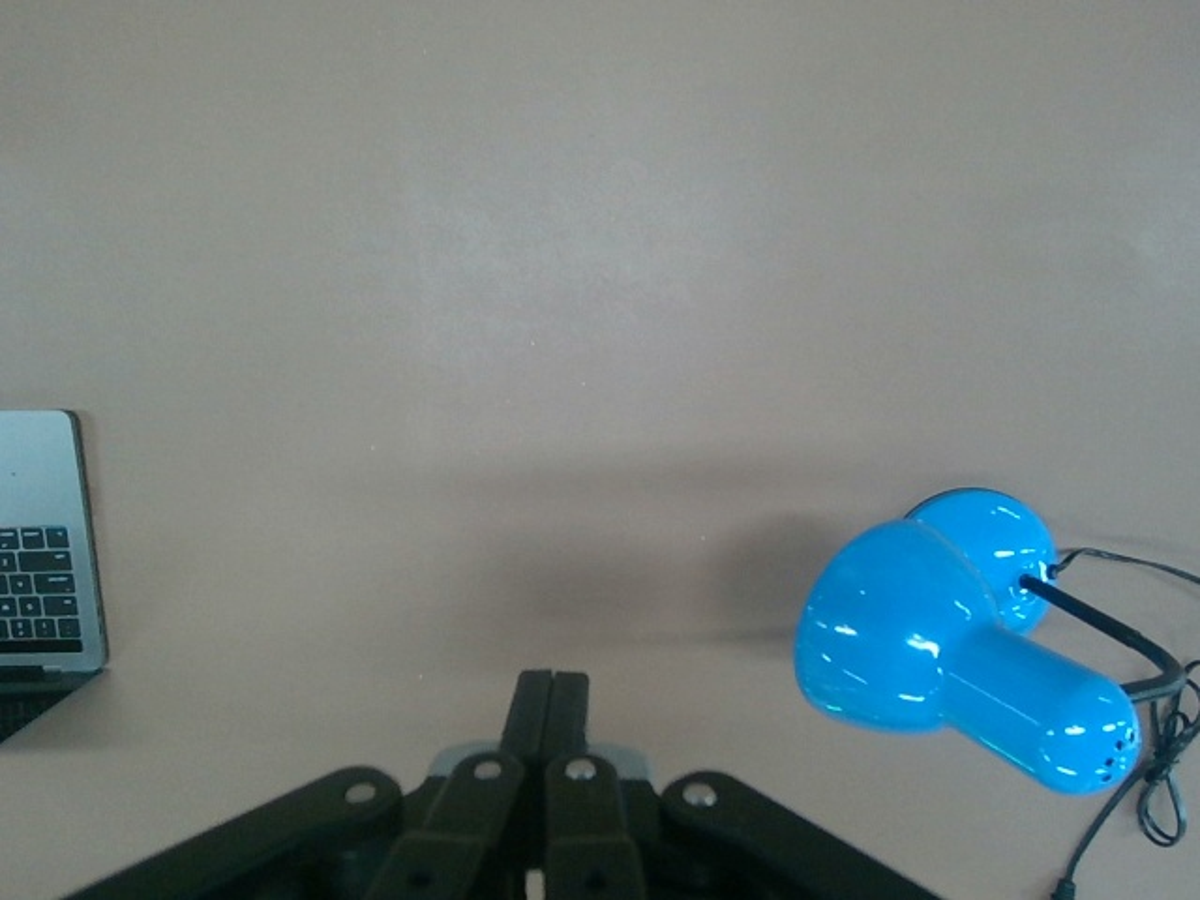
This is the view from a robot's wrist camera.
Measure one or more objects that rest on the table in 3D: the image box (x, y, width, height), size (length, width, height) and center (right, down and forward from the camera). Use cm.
blue desk lamp: [795, 489, 388, 304], [26.6, 9.9, 29.3], [23.6, 9.2, 43.6] cm

